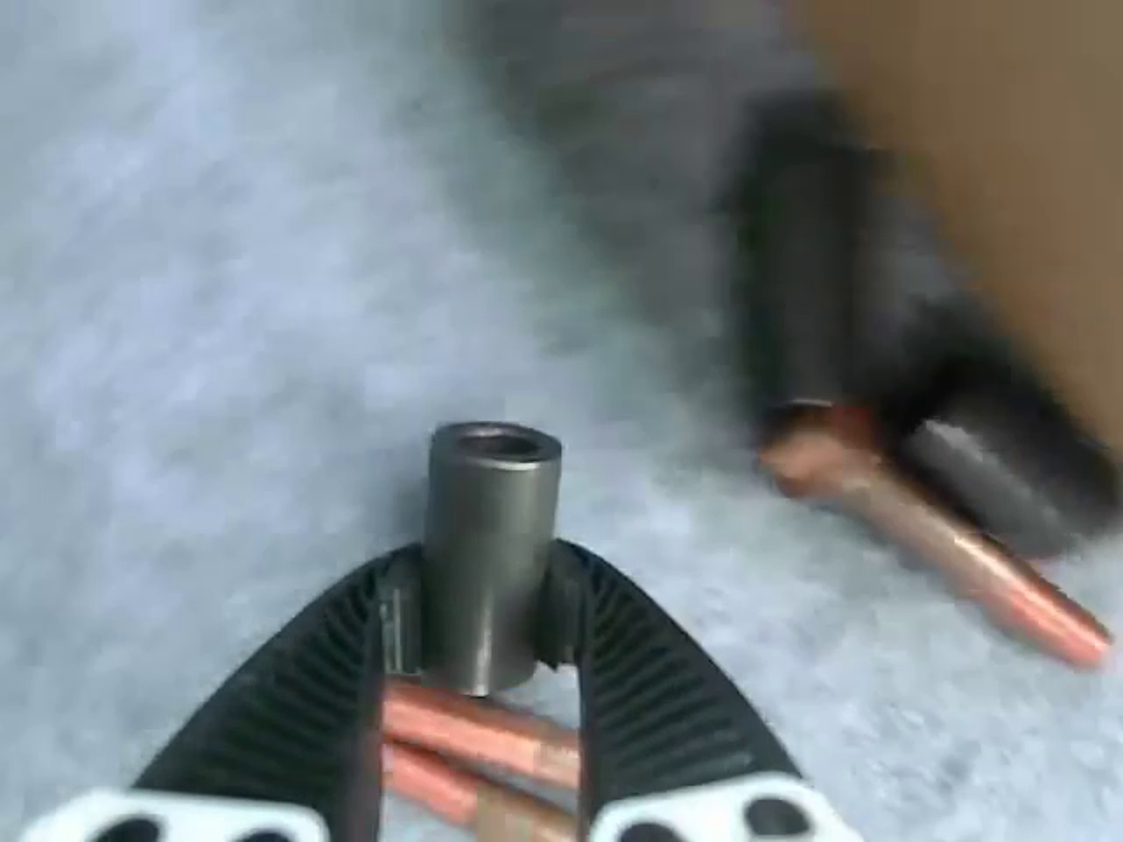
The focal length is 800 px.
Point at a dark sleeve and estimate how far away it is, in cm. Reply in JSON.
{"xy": [492, 528], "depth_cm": 10.8}
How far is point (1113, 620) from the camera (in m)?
0.148
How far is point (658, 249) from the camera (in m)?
0.130
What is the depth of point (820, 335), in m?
0.119
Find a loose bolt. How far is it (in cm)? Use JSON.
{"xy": [948, 555], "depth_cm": 13.2}
